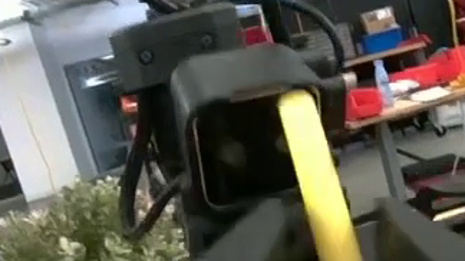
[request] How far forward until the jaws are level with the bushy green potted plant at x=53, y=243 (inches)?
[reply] 8.0
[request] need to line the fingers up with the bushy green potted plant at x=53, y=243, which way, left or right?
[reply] left
